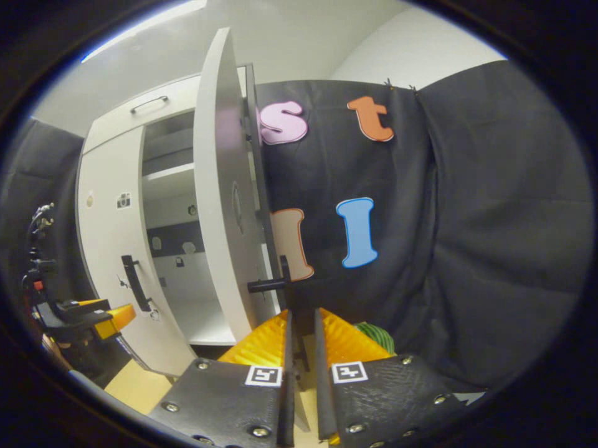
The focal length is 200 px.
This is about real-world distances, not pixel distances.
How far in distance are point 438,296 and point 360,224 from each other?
41.6cm

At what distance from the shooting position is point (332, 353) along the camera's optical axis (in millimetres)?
77

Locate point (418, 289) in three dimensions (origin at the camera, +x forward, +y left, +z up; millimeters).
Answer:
(611, -445, -274)

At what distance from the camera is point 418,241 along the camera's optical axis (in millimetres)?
587

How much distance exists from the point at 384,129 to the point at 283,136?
0.353m

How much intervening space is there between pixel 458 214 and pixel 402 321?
52.2cm

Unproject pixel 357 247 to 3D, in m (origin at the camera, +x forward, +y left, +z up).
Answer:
(0.620, -0.187, -0.084)

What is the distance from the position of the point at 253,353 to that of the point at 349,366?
48mm

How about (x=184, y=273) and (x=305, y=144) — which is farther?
(x=305, y=144)

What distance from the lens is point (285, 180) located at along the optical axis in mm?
606

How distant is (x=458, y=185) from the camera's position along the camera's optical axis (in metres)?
0.452

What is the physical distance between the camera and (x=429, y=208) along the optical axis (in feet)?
1.847

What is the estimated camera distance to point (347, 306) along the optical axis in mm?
641

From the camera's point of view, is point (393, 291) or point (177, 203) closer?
point (177, 203)

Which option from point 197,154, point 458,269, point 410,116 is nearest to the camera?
point 197,154

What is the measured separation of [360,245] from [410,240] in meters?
0.177

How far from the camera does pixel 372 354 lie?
7.1cm

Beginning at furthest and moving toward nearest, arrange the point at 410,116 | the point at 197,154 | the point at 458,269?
the point at 410,116
the point at 458,269
the point at 197,154

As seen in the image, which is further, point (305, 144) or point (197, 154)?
point (305, 144)

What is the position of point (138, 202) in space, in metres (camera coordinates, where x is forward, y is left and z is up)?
(0.257, 0.272, 0.044)

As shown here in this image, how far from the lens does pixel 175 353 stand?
0.282m

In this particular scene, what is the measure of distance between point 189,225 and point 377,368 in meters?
0.547

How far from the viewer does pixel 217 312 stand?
0.434 metres
